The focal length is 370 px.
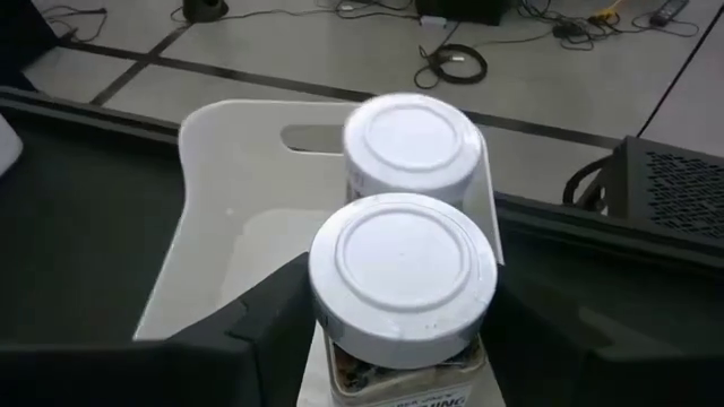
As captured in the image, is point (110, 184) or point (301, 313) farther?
point (110, 184)

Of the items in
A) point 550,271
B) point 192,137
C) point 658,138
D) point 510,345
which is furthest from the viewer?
point 658,138

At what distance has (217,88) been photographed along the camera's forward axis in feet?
5.48

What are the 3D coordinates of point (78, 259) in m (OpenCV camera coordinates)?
(-0.175, 0.033, 0.222)

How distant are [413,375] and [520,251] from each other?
15.4cm

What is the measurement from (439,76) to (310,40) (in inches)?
28.03

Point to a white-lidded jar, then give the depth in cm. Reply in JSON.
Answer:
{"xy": [404, 282], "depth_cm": 8.7}

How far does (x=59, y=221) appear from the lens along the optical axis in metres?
0.24

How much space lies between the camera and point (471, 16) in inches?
78.01

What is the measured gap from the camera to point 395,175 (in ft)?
0.37

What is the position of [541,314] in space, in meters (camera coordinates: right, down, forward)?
(0.034, 0.021, 0.069)

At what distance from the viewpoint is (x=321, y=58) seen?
180.9cm

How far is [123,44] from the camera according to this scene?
1.91 metres

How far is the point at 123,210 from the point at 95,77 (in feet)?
6.42

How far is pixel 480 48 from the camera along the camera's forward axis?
1.86 metres

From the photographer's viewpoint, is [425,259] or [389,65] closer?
[425,259]

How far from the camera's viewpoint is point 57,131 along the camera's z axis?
280mm

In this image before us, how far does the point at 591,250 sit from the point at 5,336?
1.087 feet
